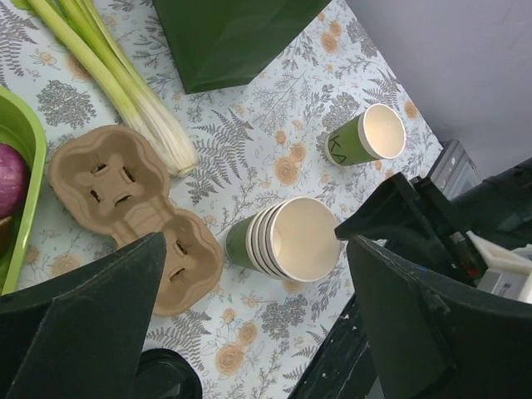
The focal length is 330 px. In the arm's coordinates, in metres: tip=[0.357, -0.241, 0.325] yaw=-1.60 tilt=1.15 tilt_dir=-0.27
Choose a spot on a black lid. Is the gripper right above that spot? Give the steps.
Black lid: at (165, 376)
Spot straight below the gripper: (145, 261)
Gap right in the picture ~ 0.025 m
Gap up in the picture ~ -0.128 m
Picture right, in the arm's axes = (cos(yaw), sin(yaw)) = (cos(-1.60), sin(-1.60)) = (-0.029, -1.000)
Picture up, in the arm's axes = (-sin(yaw), cos(yaw)) = (1.000, -0.029)
Move = gap right * picture right + gap up * picture up = 0.025 * (-0.029, -1.000) + (-0.128) * (1.000, -0.029) = (-0.129, -0.021) m
Goal = tip + move = (0.357, -0.241) + (-0.129, -0.021) = (0.228, -0.262) m
Length of the move = sqrt((-0.129)**2 + (-0.021)**2) = 0.131 m
Lined up (within 0.02 m)? 0.131 >= 0.02, so no
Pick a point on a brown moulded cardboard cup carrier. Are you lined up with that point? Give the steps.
Brown moulded cardboard cup carrier: at (110, 178)
Spot straight below the gripper: (145, 261)
Gap right in the picture ~ -0.053 m
Gap up in the picture ~ 0.092 m
Picture right, in the arm's axes = (cos(yaw), sin(yaw)) = (cos(-1.60), sin(-1.60)) = (-0.029, -1.000)
Picture up, in the arm's axes = (-sin(yaw), cos(yaw)) = (1.000, -0.029)
Move = gap right * picture right + gap up * picture up = -0.053 * (-0.029, -1.000) + 0.092 * (1.000, -0.029) = (0.094, 0.050) m
Goal = tip + move = (0.357, -0.241) + (0.094, 0.050) = (0.451, -0.191) m
Length of the move = sqrt(0.094**2 + 0.050**2) = 0.106 m
Lined up (within 0.02 m)? 0.106 >= 0.02, so no
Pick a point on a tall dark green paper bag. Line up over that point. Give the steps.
Tall dark green paper bag: at (222, 41)
Spot straight below the gripper: (145, 261)
Gap right in the picture ~ 0.038 m
Gap up in the picture ~ 0.230 m
Picture right, in the arm's axes = (cos(yaw), sin(yaw)) = (cos(-1.60), sin(-1.60)) = (-0.029, -1.000)
Picture up, in the arm's axes = (-sin(yaw), cos(yaw)) = (1.000, -0.029)
Move = gap right * picture right + gap up * picture up = 0.038 * (-0.029, -1.000) + 0.230 * (1.000, -0.029) = (0.229, -0.045) m
Goal = tip + move = (0.357, -0.241) + (0.229, -0.045) = (0.586, -0.286) m
Length of the move = sqrt(0.229**2 + (-0.045)**2) = 0.233 m
Lined up before moving (within 0.02 m)? 0.233 >= 0.02, so no
